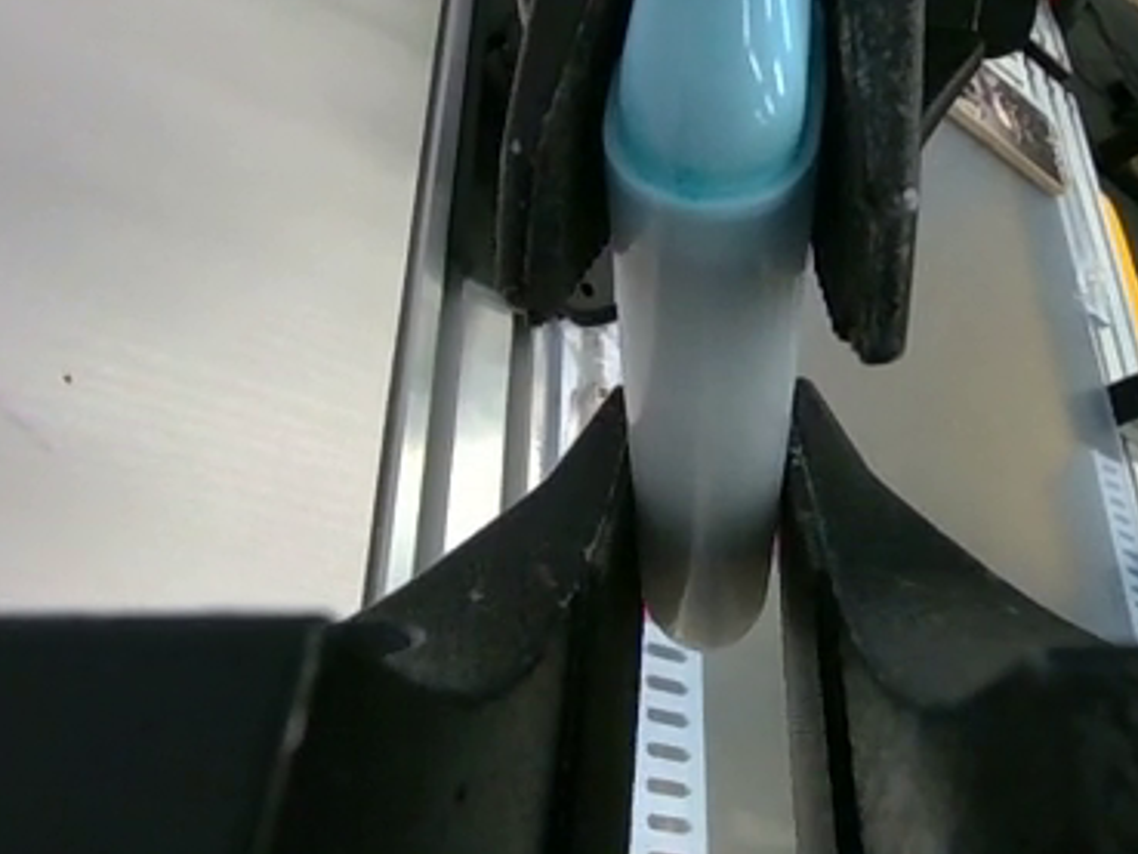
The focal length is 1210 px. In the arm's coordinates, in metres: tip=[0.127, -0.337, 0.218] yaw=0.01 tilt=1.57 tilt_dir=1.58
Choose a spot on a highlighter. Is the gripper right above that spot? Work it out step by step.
Highlighter: pixel (707, 66)
Going straight down, the gripper lands at: (75, 782)
Gap right in the picture ≈ -0.053 m, ignoring height (the point only appears right of the landing spot because of the viewpoint)
Gap up in the picture ≈ -0.026 m, ignoring height (the point only appears above the landing spot because of the viewpoint)
Picture right, in the arm's axes = (cos(yaw), sin(yaw)) = (cos(0.01), sin(0.01)) = (1.000, 0.010)
Picture up, in the arm's axes = (-sin(yaw), cos(yaw)) = (-0.010, 1.000)
Move = gap right * picture right + gap up * picture up = -0.053 * (1.000, 0.010) + (-0.026) * (-0.010, 1.000) = (-0.053, -0.027) m
Goal = tip + move = (0.127, -0.337) + (-0.053, -0.027) = (0.074, -0.364) m
Length of the move = sqrt((-0.053)^2 + (-0.027)^2) = 0.059 m
Lined up (within 0.02 m)? 0.059 >= 0.02, so no
